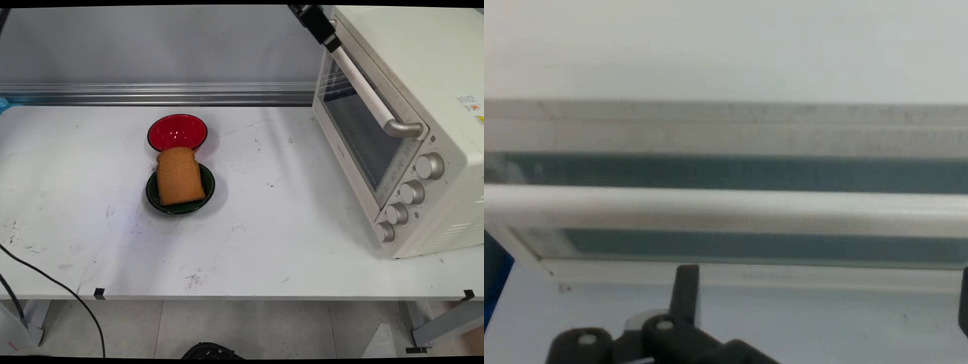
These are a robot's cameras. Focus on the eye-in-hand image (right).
Query: depth of the handle at (740, 211)
A rough figure will do.
Result: 295 millimetres
Query: Depth reading at pixel (649, 114)? A rough figure will do.
Result: 306 millimetres
Query: Could you figure out which of pixel (762, 314) and pixel (746, 250) is farther away?
Result: pixel (762, 314)
